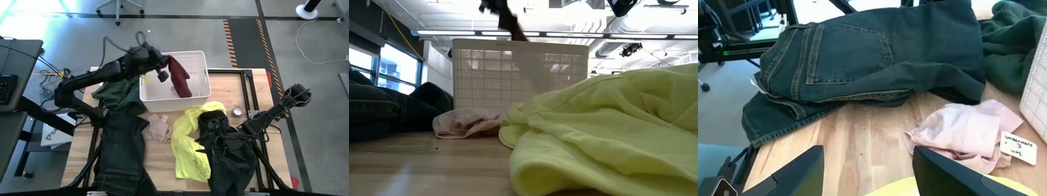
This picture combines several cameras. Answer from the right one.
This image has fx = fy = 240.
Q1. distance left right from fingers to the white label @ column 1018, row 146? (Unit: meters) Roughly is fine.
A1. Approximately 0.22 m to the right.

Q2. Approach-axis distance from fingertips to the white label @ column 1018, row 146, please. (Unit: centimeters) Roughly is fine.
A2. 20 cm ahead.

